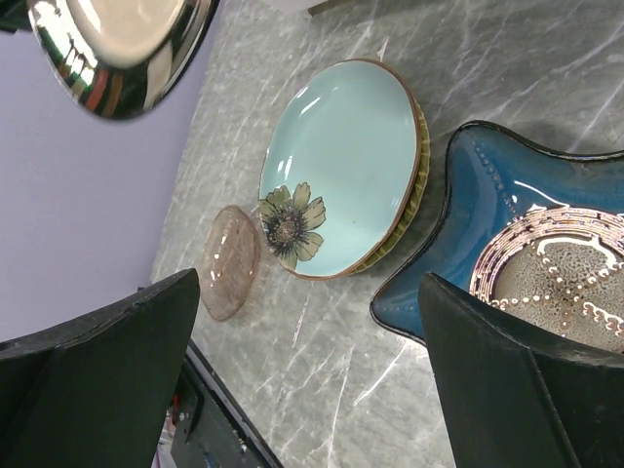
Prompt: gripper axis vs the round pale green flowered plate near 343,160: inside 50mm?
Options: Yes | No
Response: No

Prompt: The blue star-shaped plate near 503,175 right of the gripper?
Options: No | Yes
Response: Yes

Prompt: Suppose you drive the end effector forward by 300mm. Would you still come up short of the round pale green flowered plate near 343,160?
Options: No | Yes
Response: No

